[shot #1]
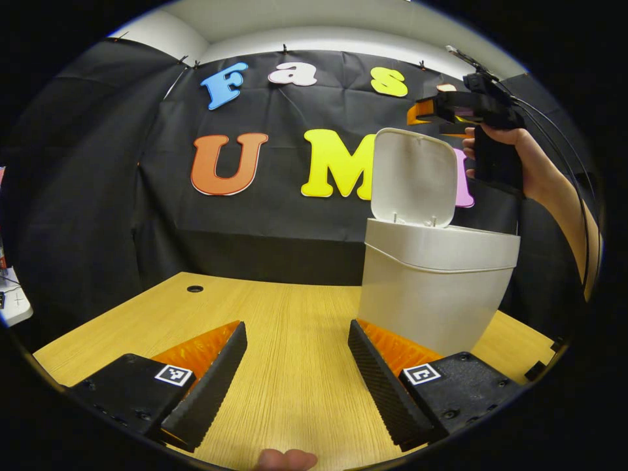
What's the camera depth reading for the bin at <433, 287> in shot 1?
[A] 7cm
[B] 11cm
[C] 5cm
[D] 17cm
D
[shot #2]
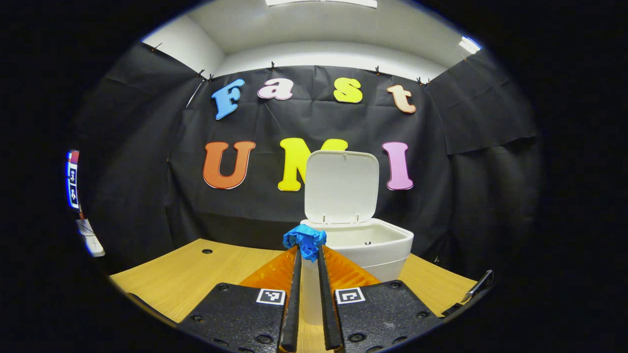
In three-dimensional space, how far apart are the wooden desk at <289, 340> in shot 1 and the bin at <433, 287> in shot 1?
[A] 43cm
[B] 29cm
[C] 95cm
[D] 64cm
B
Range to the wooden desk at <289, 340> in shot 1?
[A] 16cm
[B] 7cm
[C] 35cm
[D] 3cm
C
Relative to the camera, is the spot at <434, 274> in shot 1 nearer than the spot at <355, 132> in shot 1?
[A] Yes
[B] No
A
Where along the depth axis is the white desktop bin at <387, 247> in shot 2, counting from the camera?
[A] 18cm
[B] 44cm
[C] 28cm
A
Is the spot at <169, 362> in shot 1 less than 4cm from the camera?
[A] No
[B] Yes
A
